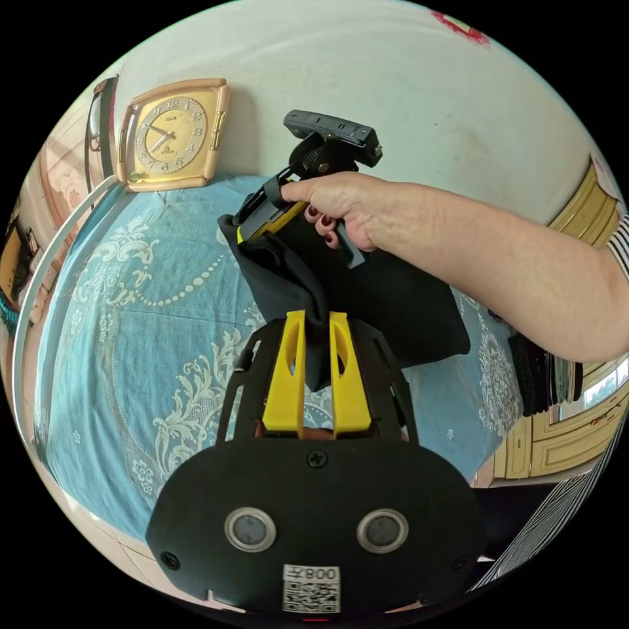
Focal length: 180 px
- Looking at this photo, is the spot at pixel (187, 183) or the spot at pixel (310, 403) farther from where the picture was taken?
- the spot at pixel (187, 183)
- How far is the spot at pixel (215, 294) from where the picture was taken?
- approximately 35.7 cm
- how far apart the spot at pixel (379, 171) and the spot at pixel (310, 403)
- approximately 91.3 cm
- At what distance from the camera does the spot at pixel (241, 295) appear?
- approximately 37.8 cm
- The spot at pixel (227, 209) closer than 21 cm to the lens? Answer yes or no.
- no
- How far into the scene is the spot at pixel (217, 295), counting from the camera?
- approximately 35.8 cm
